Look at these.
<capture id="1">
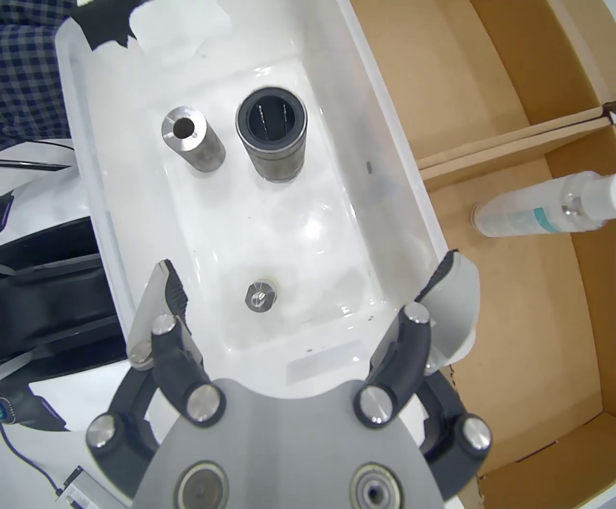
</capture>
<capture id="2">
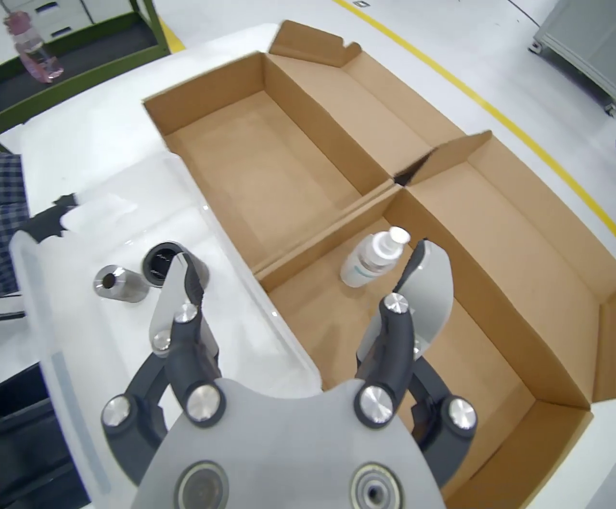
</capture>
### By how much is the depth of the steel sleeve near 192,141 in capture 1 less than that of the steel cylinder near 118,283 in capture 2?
2.8 inches

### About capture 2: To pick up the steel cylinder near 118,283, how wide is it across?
1.5 inches

